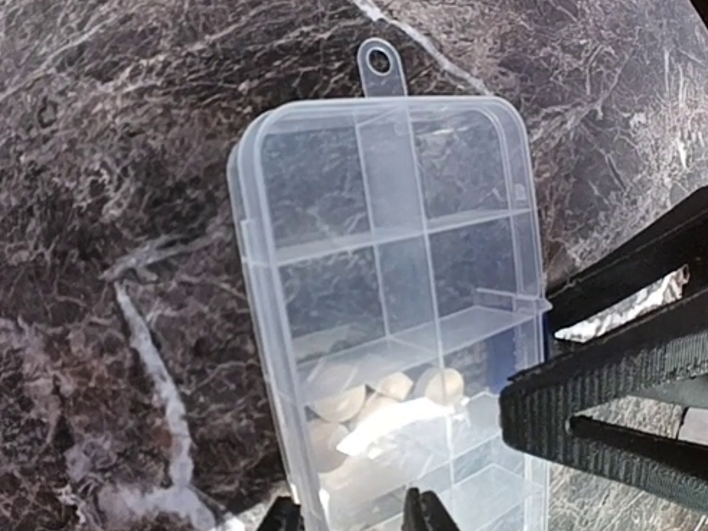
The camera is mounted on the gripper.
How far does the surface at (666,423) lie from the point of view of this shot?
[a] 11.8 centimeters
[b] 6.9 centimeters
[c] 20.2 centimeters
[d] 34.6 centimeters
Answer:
[c] 20.2 centimeters
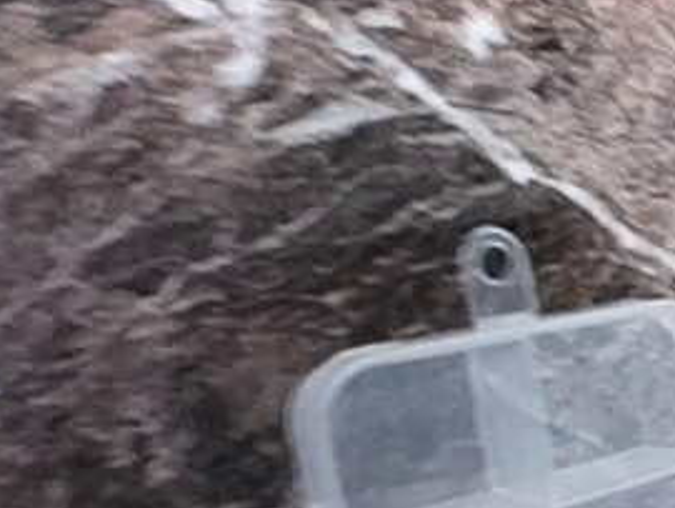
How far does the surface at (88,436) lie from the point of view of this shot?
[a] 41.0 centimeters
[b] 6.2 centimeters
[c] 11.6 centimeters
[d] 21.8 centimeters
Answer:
[c] 11.6 centimeters
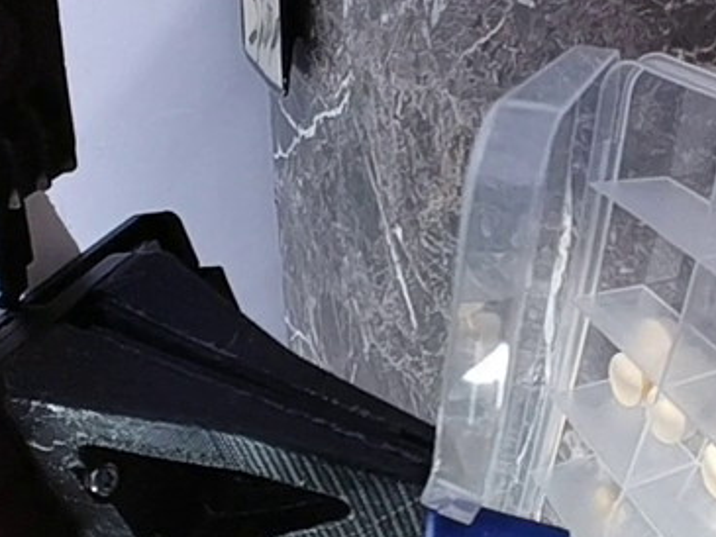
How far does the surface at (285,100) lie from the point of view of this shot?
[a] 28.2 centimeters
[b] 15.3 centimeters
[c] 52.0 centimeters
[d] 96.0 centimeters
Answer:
[c] 52.0 centimeters
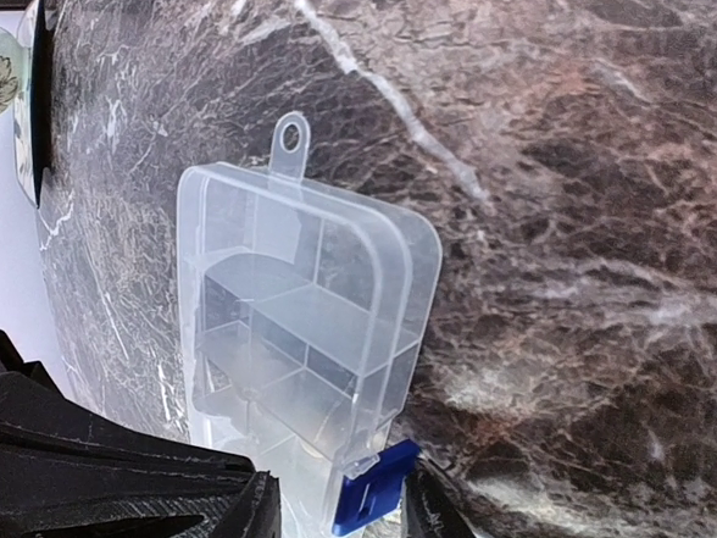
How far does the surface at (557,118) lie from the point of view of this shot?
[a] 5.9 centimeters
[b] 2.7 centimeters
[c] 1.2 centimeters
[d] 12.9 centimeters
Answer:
[a] 5.9 centimeters
